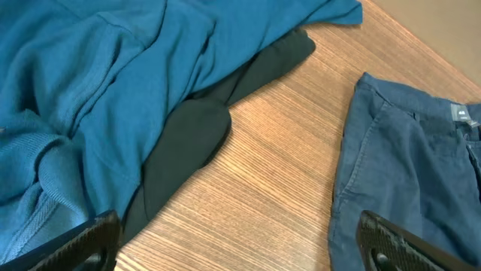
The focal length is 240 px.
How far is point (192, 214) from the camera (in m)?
0.254
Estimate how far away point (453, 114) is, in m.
0.386
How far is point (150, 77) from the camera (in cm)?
23.1
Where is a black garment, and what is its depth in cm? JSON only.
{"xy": [198, 123], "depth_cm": 24.1}
